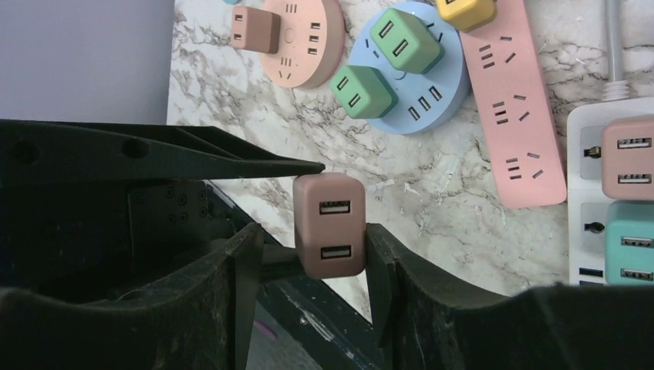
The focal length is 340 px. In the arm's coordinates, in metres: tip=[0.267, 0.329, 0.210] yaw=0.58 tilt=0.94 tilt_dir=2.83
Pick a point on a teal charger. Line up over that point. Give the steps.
Teal charger: at (630, 223)
Where the gripper would land: (463, 175)
Gap right in the picture ≈ 0.110 m
Gap up in the picture ≈ -0.005 m
Picture right, in the arm's axes = (cos(yaw), sin(yaw)) = (cos(0.58), sin(0.58)) = (0.836, 0.548)
Picture up, in the arm's axes = (-sin(yaw), cos(yaw)) = (-0.548, 0.836)
Move = gap right × picture right + gap up × picture up = 0.110 × (0.836, 0.548) + (-0.005) × (-0.548, 0.836) = (0.095, 0.056) m
Goal = tip + move = (0.267, 0.329) + (0.095, 0.056) = (0.362, 0.385) m
Length of the move = √(0.095² + 0.056²) = 0.110 m
Lined up before the move (within 0.02 m)? 0.110 ≥ 0.02, so no
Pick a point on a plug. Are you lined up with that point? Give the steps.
Plug: at (328, 193)
Where the gripper would land: (463, 175)
Gap right in the picture ≈ 0.015 m (as if seen from straight overhead; perspective puts the point's pixel left of the landing spot)
Gap up in the picture ≈ 0.019 m (as if seen from straight overhead; perspective puts the point's pixel below the landing spot)
Picture right, in the arm's axes = (cos(yaw), sin(yaw)) = (cos(0.58), sin(0.58)) = (0.836, 0.548)
Picture up, in the arm's axes = (-sin(yaw), cos(yaw)) = (-0.548, 0.836)
Move = gap right × picture right + gap up × picture up = 0.015 × (0.836, 0.548) + 0.019 × (-0.548, 0.836) = (0.002, 0.024) m
Goal = tip + move = (0.267, 0.329) + (0.002, 0.024) = (0.269, 0.353) m
Length of the move = √(0.002² + 0.024²) = 0.024 m
Lined up (within 0.02 m)? 0.024 ≥ 0.02, so no
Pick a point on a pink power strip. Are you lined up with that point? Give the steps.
Pink power strip: at (510, 89)
Where the gripper would land: (463, 175)
Gap right in the picture ≈ 0.038 m
Gap up in the picture ≈ 0.069 m
Picture right, in the arm's axes = (cos(yaw), sin(yaw)) = (cos(0.58), sin(0.58)) = (0.836, 0.548)
Picture up, in the arm's axes = (-sin(yaw), cos(yaw)) = (-0.548, 0.836)
Move = gap right × picture right + gap up × picture up = 0.038 × (0.836, 0.548) + 0.069 × (-0.548, 0.836) = (-0.006, 0.079) m
Goal = tip + move = (0.267, 0.329) + (-0.006, 0.079) = (0.261, 0.408) m
Length of the move = √((-0.006)² + 0.079²) = 0.079 m
Lined up (within 0.02 m)? 0.079 ≥ 0.02, so no
